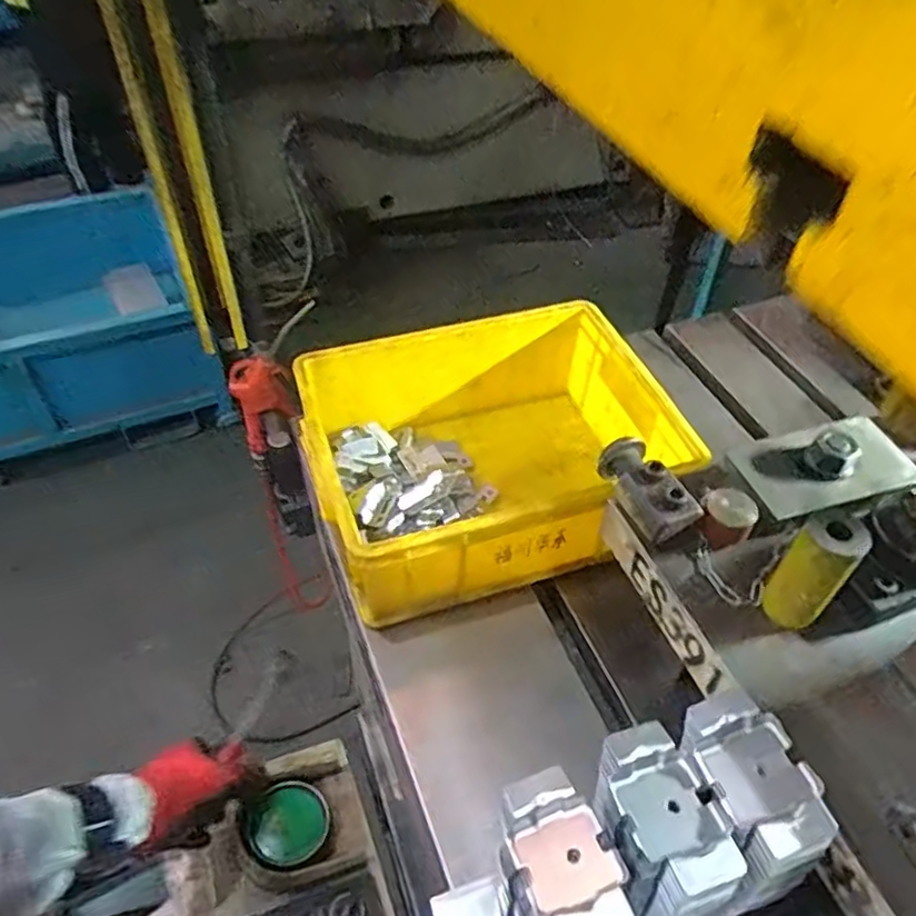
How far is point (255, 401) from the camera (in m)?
0.825
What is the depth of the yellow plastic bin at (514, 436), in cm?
73.2
